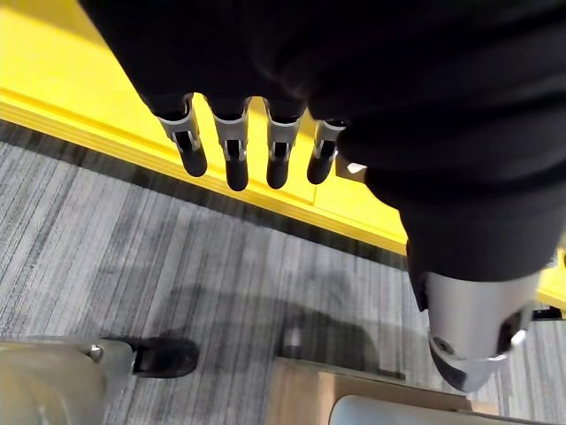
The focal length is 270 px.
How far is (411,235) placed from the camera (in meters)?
0.083

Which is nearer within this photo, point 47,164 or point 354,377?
point 354,377

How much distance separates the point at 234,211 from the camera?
2.063ft

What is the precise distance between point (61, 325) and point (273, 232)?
0.426m

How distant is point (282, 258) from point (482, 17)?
613 millimetres

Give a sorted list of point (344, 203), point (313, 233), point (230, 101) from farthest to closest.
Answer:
point (313, 233) > point (344, 203) > point (230, 101)

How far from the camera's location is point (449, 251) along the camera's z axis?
0.077m

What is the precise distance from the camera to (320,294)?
0.646 meters

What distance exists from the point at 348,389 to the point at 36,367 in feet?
1.255

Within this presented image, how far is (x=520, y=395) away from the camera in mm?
806

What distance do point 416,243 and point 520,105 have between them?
0.152 ft

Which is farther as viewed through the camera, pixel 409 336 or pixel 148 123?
pixel 409 336

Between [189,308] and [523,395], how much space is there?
1.023 metres

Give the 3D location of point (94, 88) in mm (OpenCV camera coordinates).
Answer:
(-272, -184, 373)

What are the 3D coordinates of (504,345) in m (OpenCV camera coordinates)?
(0.097, 0.056, 0.120)

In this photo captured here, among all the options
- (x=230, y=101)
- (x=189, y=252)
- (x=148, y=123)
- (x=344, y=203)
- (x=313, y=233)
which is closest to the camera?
(x=230, y=101)

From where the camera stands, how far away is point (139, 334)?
490 millimetres

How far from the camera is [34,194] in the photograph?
19.25 inches

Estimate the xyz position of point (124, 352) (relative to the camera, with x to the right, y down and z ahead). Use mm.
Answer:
(-254, 203, 413)

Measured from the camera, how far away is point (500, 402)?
30.22 inches

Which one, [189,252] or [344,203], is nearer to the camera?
[344,203]

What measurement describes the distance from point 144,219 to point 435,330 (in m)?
0.560

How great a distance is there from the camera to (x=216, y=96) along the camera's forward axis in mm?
89
